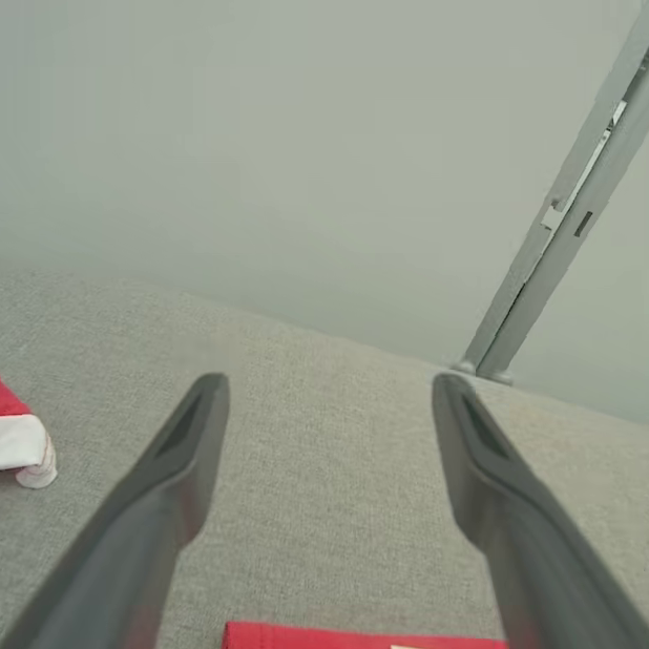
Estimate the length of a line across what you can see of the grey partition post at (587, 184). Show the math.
Real size ≈ 7.4 cm
Endpoints: (560, 169), (609, 196)
Size in the image = √((609 - 560)² + (196 - 169)²) = 56 px
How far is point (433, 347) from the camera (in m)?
0.779
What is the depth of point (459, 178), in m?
0.651
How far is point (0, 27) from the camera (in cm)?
58.9
